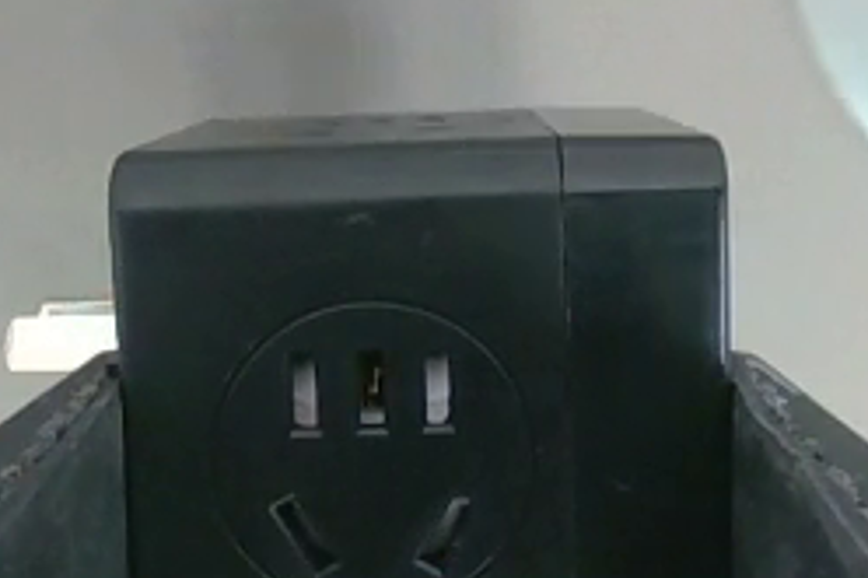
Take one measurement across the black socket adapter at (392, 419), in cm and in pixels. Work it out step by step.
Physical size ≈ 5.7 cm
Opposite edges: (128, 425), (726, 412)
Apparent size = √((726 − 128)² + (425 − 412)²) = 598 px
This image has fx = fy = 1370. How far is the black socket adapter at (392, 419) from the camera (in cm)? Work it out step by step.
Distance = focal length × physical size / apparent size = 1370 × 5.7 / 598 = 13.1 cm
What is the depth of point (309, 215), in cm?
12.6
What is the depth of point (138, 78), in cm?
22.9
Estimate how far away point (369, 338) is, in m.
0.127
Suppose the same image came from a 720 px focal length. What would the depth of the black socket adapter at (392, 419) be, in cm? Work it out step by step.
Distance = focal length × physical size / apparent size = 720 × 5.7 / 598 = 6.9 cm
